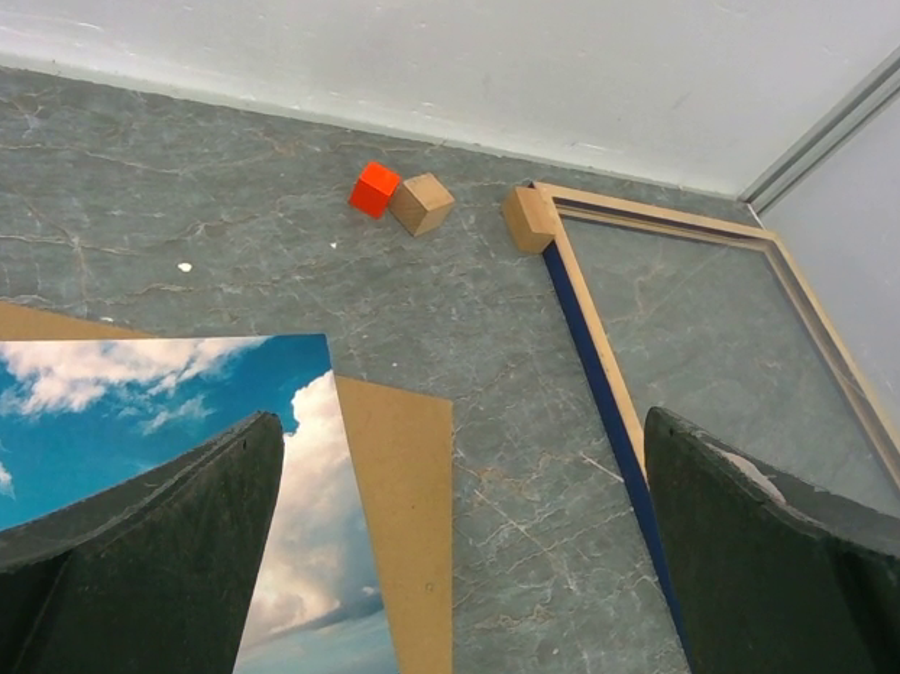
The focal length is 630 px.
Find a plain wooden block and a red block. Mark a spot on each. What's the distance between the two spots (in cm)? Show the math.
Plain wooden block: at (423, 201), depth ~ 44.7 cm
Red block: at (376, 184), depth ~ 44.1 cm
Offset in the image plane ~ 3.4 cm
Depth offset = 44.7 - 44.1 = 0.6 cm
Straight-line distance = sqrt(offset in the image plane**2 + depth offset**2) = sqrt(3.4**2 + 0.6**2) = 3.5 cm
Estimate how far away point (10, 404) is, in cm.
28.3
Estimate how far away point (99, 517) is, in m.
0.086
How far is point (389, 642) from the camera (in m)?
0.301
